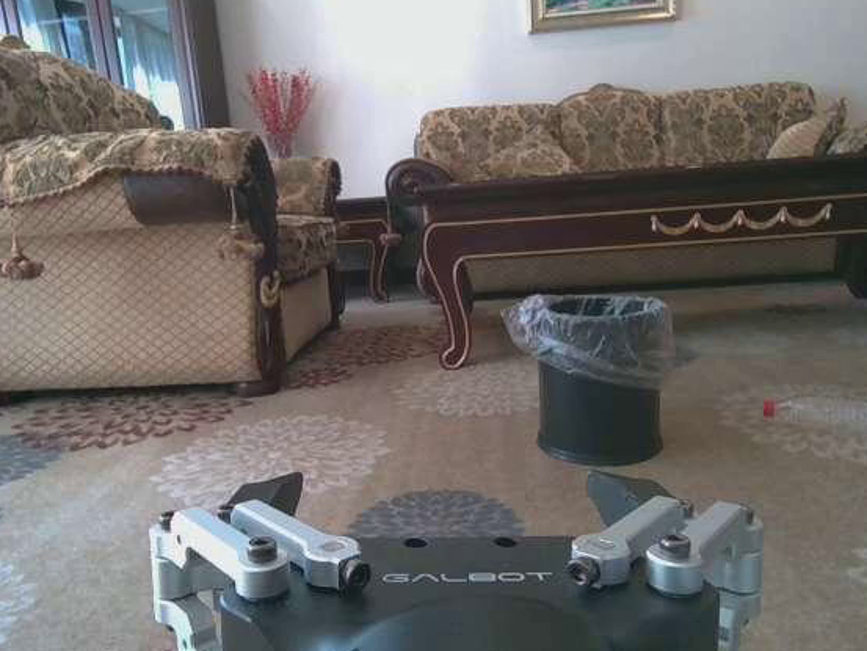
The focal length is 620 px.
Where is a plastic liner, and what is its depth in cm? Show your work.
Position in the image: (616, 341)
Edges: (514, 340), (672, 343)
Size in pixels = sqrt((672 - 514)^2 + (343 - 340)^2) = 158 px
Actual size: about 26.9 cm
Distance = focal length * actual size / size in pixels = 620 * 26.9 / 158 = 105.6 cm
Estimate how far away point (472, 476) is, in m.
1.07
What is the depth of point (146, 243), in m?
1.53
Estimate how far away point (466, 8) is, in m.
3.45
